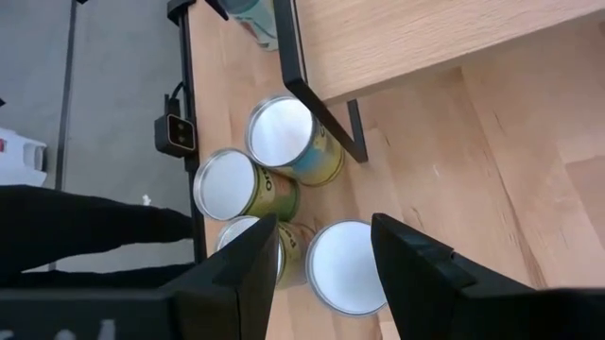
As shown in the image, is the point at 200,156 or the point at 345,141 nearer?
the point at 345,141

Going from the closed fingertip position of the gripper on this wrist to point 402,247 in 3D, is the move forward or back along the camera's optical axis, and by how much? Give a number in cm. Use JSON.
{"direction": "back", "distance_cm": 2.8}

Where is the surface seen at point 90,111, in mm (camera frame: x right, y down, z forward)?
(-1271, -365, 1844)

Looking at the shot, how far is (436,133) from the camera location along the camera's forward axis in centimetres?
30.4

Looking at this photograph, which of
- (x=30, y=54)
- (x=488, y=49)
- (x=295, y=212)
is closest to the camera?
(x=488, y=49)

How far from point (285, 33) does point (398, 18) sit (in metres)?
0.07

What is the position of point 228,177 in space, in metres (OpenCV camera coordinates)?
(-0.064, 0.004, 0.274)

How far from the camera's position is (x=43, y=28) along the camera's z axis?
2.35m

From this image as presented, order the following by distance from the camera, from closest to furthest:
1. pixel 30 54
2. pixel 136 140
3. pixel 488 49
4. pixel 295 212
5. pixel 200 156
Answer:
pixel 488 49, pixel 295 212, pixel 200 156, pixel 136 140, pixel 30 54

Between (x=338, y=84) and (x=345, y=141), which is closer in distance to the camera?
(x=338, y=84)

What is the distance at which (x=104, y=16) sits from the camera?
2020 millimetres

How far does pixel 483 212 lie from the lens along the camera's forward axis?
0.27 metres

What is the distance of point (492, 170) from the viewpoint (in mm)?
277

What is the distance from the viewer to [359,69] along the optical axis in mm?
191

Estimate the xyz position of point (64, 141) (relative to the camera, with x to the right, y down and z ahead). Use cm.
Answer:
(-146.0, -19.3, 188.7)

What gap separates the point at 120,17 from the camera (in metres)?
1.94

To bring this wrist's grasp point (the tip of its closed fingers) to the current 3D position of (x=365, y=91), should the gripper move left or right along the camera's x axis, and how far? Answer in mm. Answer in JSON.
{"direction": "right", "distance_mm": 30}

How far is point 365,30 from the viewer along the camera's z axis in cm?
19.6

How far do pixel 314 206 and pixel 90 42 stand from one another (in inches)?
93.51

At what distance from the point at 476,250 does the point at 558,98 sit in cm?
15.2

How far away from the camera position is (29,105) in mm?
2170

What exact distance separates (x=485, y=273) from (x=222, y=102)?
411mm

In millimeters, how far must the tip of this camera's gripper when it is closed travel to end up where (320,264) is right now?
124

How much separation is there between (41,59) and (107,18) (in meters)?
0.72

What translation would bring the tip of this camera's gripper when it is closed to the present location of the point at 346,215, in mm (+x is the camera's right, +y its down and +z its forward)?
(37, 27, 212)

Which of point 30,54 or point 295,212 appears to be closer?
point 295,212

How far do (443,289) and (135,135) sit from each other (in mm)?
1804
